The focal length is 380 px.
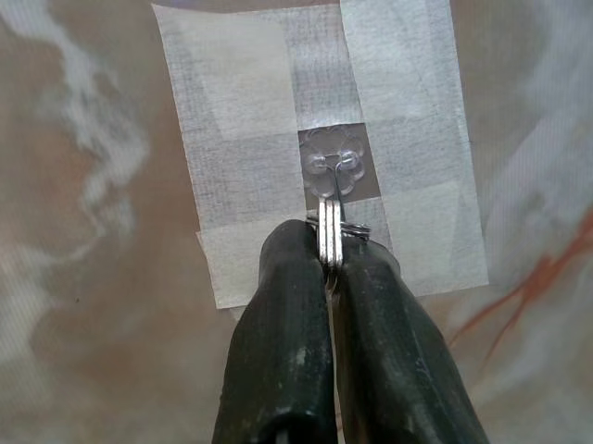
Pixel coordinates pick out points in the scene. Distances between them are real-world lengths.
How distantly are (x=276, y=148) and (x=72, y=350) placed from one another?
0.097 meters

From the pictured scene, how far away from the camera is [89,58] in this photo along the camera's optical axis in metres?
0.104

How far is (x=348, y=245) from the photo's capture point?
0.098 metres

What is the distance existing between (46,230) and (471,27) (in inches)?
5.79

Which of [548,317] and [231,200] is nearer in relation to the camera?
[231,200]

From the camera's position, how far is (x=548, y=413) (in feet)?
0.557

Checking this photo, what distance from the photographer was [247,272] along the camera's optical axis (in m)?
0.127

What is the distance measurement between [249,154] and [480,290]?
0.102 m

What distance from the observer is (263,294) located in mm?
69

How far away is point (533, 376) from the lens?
0.162m

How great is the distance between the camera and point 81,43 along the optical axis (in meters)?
0.103

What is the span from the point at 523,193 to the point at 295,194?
0.278 ft

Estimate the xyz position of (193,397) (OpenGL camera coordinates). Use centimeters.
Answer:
(-4.0, -6.7, -13.7)

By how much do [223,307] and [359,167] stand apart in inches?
2.62

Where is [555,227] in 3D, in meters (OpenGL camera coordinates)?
(0.098, -0.004, -0.143)

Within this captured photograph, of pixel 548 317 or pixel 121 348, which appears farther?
pixel 548 317

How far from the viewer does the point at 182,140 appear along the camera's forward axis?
113mm

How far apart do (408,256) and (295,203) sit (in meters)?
0.047

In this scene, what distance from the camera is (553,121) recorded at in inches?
5.18

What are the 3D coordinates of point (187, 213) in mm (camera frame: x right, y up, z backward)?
(-36, 1, -119)

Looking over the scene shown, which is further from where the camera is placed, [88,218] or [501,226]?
[501,226]
